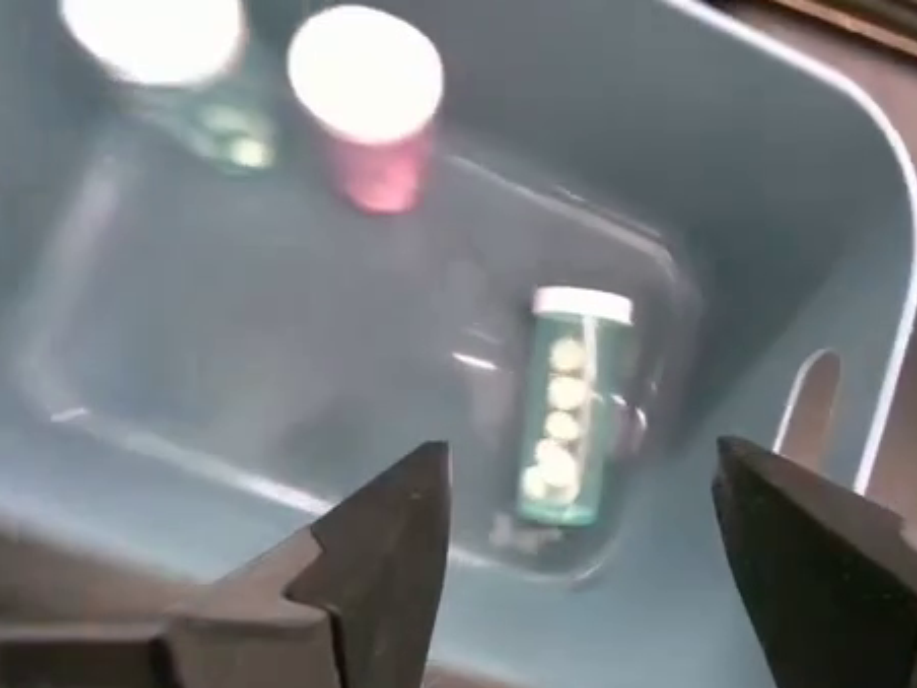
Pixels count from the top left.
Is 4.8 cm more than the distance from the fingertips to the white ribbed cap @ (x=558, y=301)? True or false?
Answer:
false
